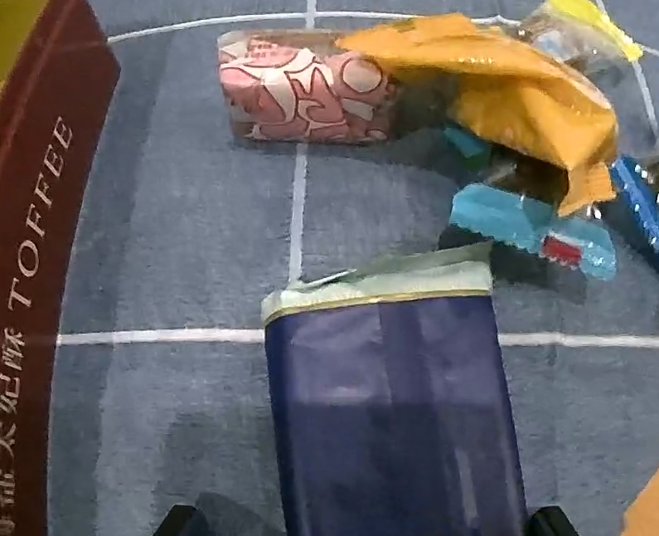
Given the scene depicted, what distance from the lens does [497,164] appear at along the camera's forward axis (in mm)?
121

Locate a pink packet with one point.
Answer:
(304, 90)

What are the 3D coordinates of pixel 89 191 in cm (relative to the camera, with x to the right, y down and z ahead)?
(-7.7, -2.8, 15.2)

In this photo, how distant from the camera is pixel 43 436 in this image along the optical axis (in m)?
0.119

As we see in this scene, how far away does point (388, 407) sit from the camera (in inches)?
4.14

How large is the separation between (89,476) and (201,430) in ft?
0.113

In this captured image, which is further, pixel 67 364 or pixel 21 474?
pixel 67 364

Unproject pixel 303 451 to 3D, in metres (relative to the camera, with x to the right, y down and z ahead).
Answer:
(-0.006, 0.038, 0.103)

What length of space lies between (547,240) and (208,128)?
0.350 ft

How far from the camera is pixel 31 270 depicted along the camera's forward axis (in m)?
0.122

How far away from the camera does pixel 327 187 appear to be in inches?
5.72

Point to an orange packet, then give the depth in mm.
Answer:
[520, 98], 106 mm

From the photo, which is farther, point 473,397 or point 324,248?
point 324,248

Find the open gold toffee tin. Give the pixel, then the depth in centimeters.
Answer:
[14, 314], 11.2 centimeters

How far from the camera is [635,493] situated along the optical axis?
0.106 metres

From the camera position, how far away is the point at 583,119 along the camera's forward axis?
10.0 cm

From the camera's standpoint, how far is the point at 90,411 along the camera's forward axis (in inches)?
4.85

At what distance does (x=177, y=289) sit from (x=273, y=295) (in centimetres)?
3.2

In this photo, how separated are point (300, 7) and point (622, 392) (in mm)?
172
